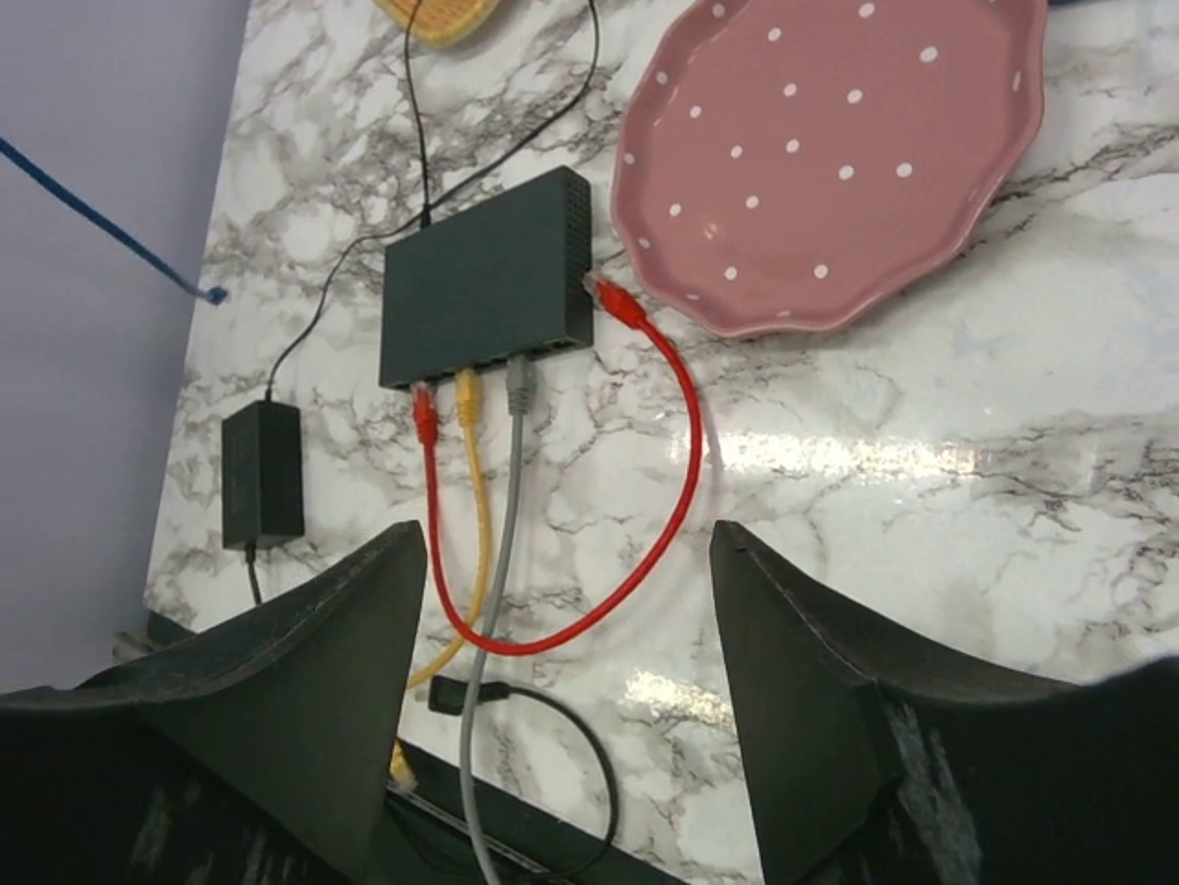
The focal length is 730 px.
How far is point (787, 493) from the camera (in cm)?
32.1
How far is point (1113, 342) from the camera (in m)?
0.255
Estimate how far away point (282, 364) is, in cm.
59.7
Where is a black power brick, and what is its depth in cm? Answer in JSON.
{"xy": [260, 434], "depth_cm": 53.6}
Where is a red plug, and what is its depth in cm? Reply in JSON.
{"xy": [612, 295], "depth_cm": 38.0}
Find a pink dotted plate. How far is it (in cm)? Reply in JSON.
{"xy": [817, 148], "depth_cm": 32.4}
